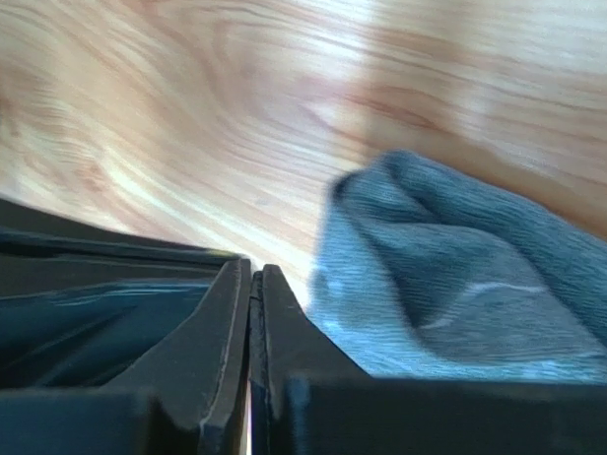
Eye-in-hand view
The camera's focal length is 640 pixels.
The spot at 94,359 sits 16.3cm from the camera.
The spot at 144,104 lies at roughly 27.3cm from the camera.
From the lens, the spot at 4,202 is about 15.7cm away.
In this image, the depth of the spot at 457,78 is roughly 17.4cm.
